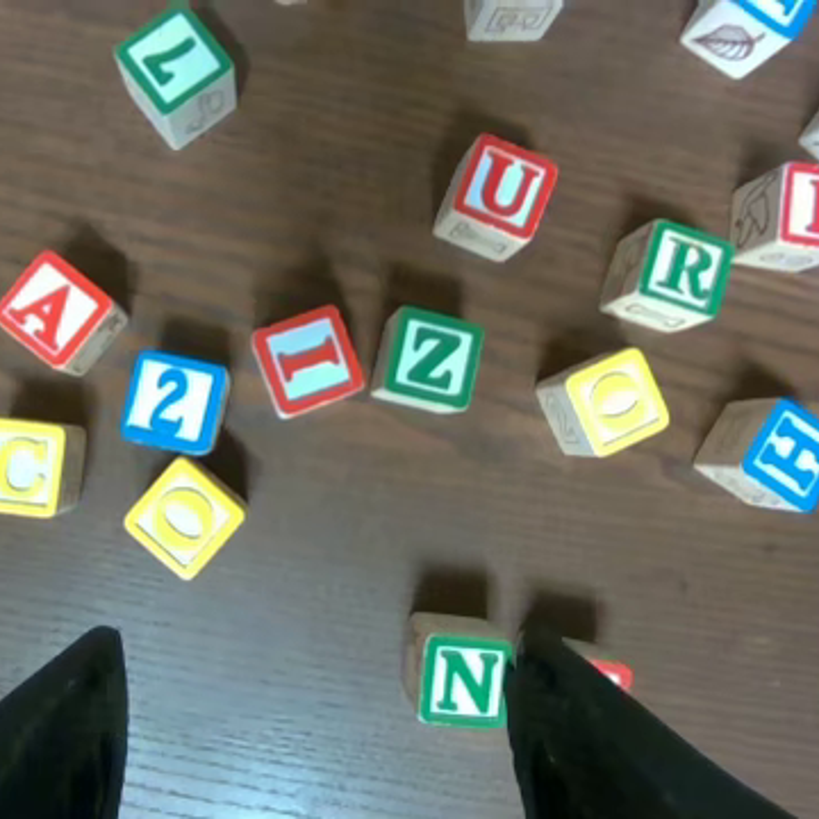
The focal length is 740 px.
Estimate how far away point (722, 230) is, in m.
0.29
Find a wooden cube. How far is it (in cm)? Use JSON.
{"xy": [604, 406], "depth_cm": 25.1}
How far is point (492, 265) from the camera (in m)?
0.28
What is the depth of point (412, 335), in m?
0.25
